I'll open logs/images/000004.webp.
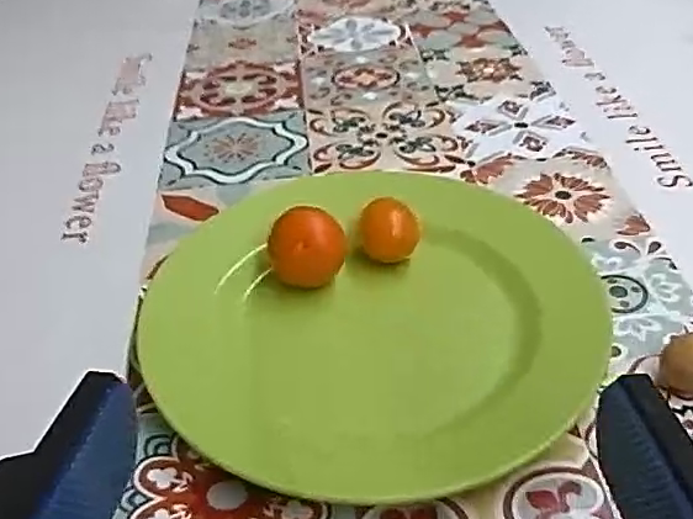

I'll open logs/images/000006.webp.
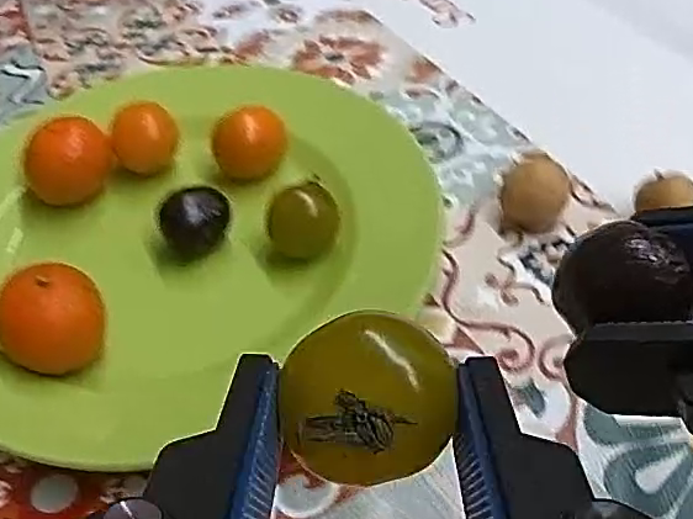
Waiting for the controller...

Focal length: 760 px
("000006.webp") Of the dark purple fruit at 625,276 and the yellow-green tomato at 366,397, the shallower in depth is the yellow-green tomato.
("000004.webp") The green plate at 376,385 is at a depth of 12.9 inches.
